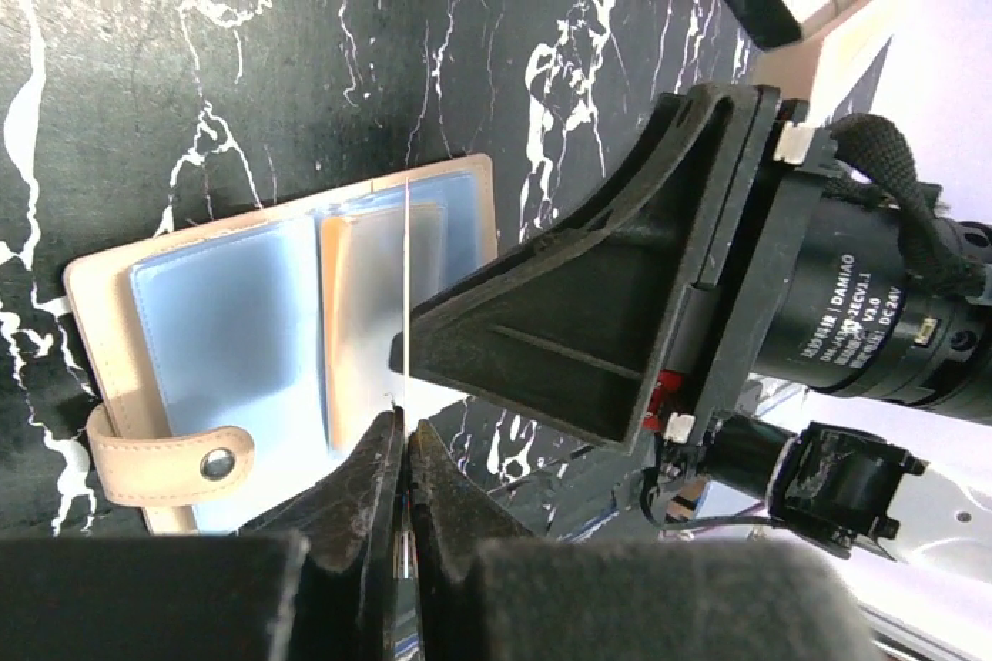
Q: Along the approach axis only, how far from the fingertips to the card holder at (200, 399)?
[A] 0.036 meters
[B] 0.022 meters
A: [B] 0.022 meters
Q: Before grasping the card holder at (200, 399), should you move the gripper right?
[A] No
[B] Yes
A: [A] No
